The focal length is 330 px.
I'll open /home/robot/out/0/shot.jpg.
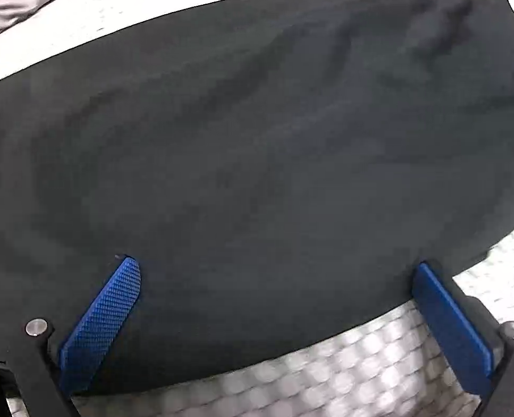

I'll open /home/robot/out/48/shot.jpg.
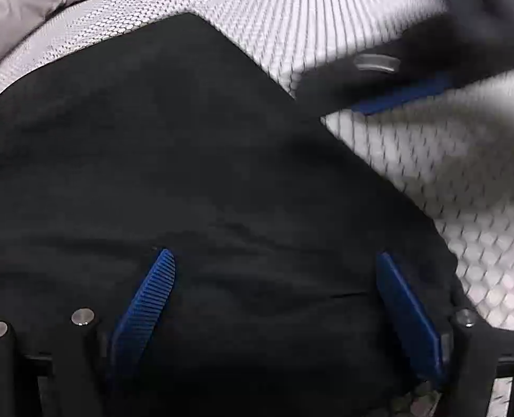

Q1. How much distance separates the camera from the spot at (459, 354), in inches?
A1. Roughly 2.6 inches

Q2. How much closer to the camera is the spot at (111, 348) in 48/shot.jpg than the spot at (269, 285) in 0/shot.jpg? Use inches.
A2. 1.6 inches

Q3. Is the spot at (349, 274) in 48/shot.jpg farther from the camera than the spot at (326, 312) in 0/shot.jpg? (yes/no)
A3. Yes

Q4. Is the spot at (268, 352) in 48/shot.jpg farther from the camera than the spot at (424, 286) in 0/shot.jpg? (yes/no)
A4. Yes

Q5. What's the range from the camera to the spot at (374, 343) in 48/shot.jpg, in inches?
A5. Roughly 4.5 inches

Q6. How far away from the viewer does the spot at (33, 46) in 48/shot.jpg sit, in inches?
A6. Roughly 14.2 inches

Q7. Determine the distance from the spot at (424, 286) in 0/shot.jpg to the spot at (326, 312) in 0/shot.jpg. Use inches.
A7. Roughly 1.4 inches

